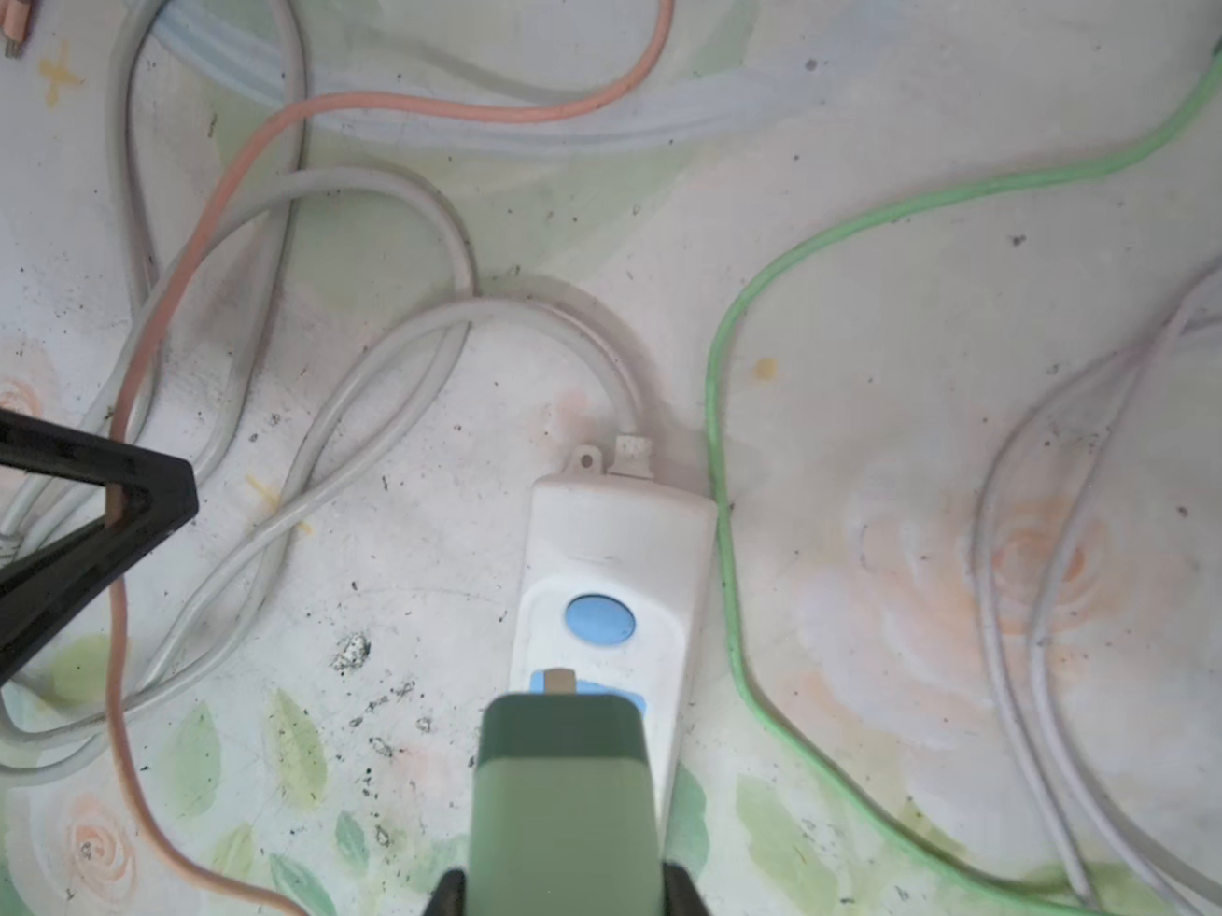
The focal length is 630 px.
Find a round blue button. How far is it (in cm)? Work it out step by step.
Pixel: (597, 617)
Endpoints: (565, 620), (635, 620)
Span in the image = 635 - 565 = 70 px
Physical span ≈ 2.0 cm
Distance from the camera = focal length * physical span / span in the image = 630 * 2.0 / 70 = 18.0 cm
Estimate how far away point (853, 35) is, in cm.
17.3
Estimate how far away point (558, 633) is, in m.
0.180
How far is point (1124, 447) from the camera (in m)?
0.163
